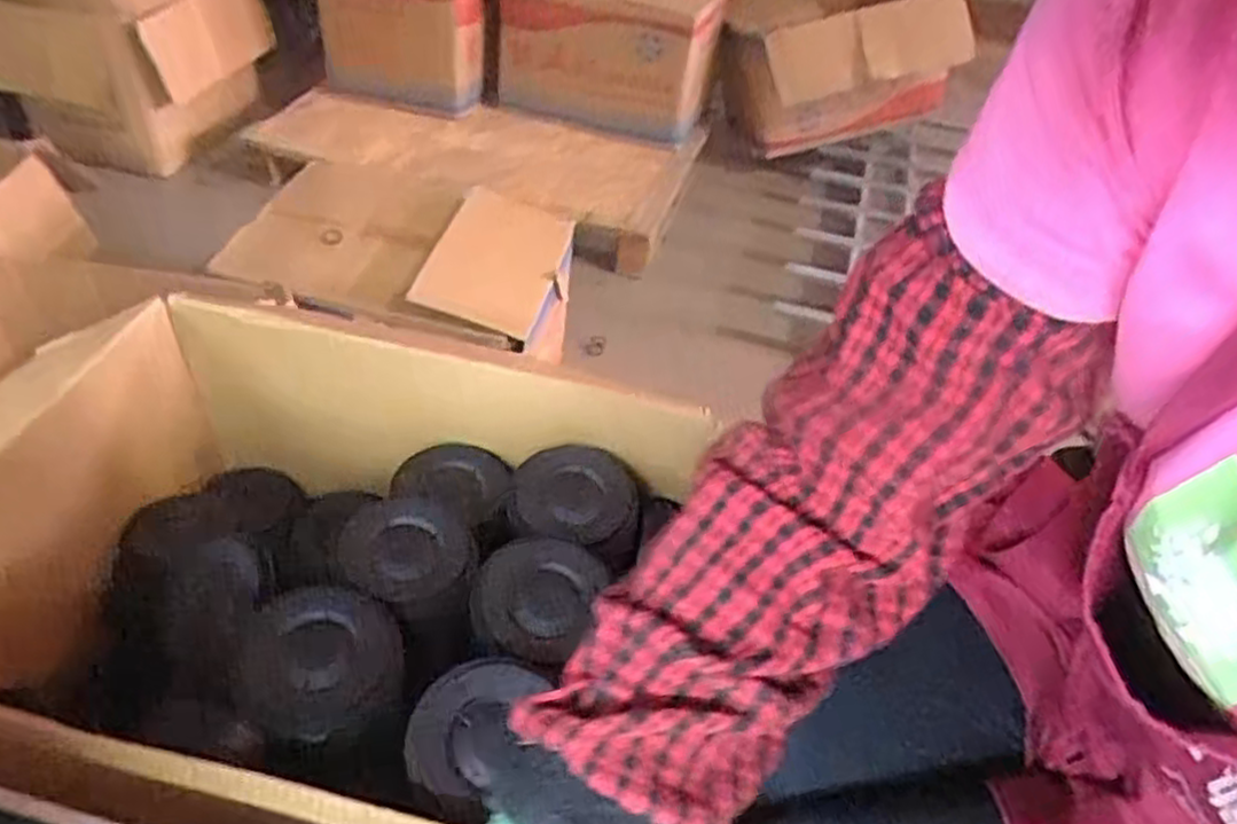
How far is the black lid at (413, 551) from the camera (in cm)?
70.7
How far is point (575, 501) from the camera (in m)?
0.77
